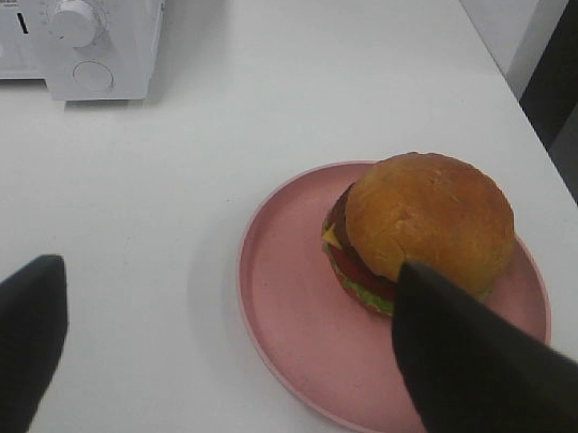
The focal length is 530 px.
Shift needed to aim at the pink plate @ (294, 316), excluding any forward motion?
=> right: 4.4 centimetres, down: 15.7 centimetres
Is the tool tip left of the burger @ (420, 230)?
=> yes
